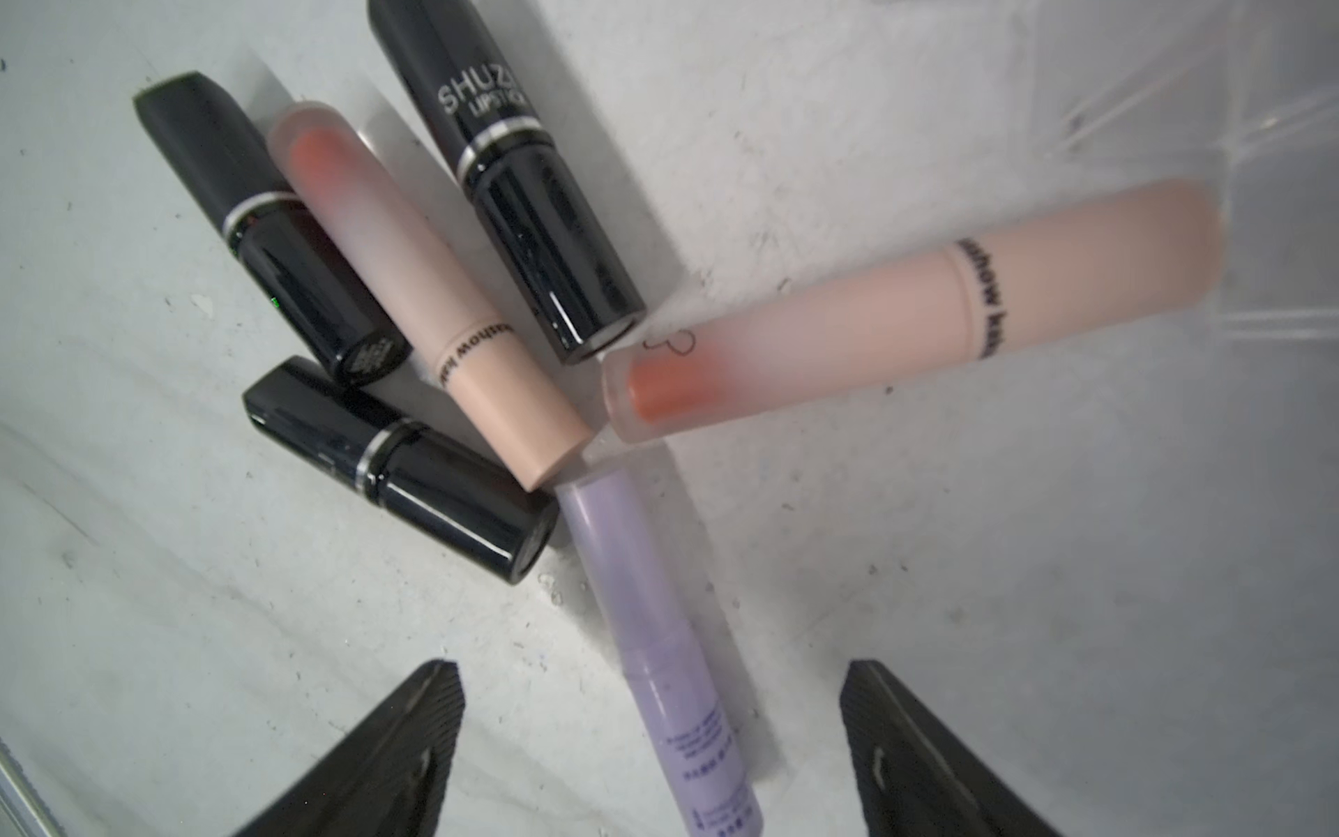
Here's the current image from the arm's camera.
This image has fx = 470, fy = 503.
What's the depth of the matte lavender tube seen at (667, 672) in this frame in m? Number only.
0.101
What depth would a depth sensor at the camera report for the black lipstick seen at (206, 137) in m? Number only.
0.104
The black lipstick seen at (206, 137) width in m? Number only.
0.019
